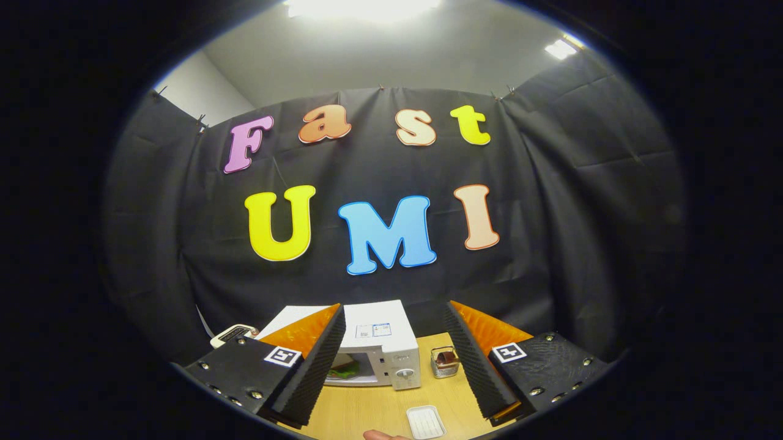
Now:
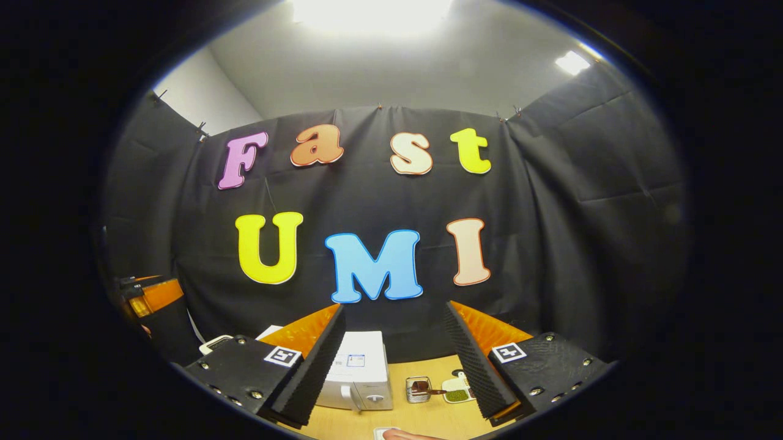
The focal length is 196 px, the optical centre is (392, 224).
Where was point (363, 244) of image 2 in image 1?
[376, 211]
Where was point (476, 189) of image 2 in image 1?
[478, 159]
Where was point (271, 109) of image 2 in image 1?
[268, 100]
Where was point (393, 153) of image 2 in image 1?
[398, 127]
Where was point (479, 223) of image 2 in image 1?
[484, 189]
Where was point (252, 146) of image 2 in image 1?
[257, 130]
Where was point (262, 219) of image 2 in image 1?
[272, 195]
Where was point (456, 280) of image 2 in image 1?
[467, 244]
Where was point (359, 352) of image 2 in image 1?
[383, 321]
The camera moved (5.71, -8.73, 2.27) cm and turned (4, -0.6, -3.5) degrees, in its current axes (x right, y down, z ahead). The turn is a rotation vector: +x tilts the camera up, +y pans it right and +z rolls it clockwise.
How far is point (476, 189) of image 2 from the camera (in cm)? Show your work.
In image 1: (478, 159)
Lens distortion: too large to triangulate
Depth ≈ 81.2 cm
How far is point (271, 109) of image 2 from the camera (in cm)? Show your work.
In image 1: (268, 100)
Lens distortion: too large to triangulate
Depth ≈ 148.3 cm
